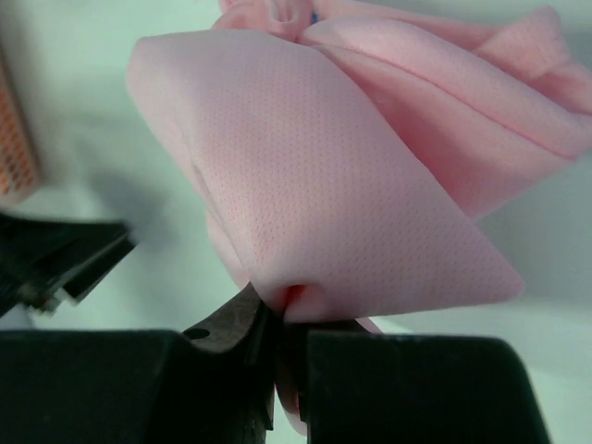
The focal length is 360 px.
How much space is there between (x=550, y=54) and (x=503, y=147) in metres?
0.04

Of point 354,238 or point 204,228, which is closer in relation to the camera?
point 354,238

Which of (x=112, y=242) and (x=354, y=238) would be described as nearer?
(x=354, y=238)

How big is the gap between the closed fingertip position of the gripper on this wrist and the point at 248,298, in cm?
5.2

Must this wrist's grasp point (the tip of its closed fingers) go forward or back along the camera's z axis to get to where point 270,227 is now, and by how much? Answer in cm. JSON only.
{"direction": "back", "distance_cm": 5.6}

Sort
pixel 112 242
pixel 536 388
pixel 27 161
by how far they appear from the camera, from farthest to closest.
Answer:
pixel 27 161 → pixel 112 242 → pixel 536 388

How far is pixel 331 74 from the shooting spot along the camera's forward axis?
0.364 ft

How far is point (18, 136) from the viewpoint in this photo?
1.297ft

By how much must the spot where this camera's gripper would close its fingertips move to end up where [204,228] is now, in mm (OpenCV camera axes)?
(-83, -11, 176)

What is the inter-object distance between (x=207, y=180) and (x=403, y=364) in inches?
3.21

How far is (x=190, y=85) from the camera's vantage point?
113 millimetres

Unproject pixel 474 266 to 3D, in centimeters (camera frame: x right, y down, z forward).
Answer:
(4.3, 1.2, 9.0)

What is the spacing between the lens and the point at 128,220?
0.38m

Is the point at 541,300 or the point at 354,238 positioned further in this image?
the point at 541,300

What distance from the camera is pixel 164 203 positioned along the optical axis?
1.110 ft

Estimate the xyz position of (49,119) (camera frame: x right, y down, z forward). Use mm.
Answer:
(-265, -105, 375)

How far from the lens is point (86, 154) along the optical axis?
0.37 m

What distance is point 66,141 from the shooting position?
377 millimetres

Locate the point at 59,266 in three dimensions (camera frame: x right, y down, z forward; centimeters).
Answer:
(-19.3, 3.7, 28.5)

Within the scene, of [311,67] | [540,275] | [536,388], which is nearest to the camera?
[311,67]

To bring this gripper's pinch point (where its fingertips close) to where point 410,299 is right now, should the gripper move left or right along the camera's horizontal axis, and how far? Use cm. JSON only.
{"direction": "right", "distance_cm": 3.3}

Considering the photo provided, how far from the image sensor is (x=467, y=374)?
0.102ft

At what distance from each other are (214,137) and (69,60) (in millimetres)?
311

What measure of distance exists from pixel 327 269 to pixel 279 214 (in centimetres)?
1.9

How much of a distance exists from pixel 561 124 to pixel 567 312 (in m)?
0.14

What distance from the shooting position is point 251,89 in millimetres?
108

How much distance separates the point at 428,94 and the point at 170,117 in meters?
0.09
